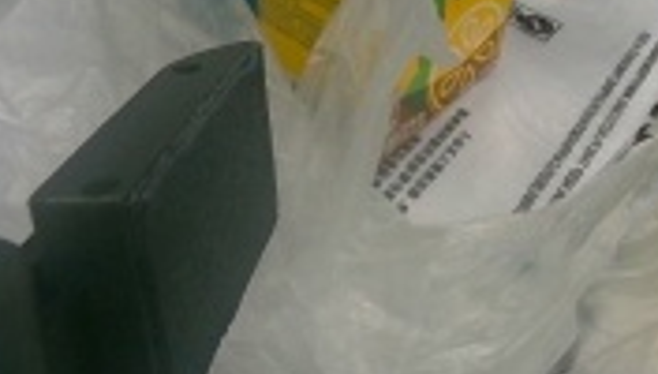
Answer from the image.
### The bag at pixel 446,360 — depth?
About 5.1 inches.

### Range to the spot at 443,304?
The depth is 5.5 inches.

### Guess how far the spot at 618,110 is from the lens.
Around 9.5 inches.

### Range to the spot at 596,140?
It's about 9.2 inches away.

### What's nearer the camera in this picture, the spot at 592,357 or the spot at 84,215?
The spot at 84,215 is closer.

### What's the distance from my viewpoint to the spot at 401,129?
Around 9.0 inches.

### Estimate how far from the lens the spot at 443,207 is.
8.6 inches or so.

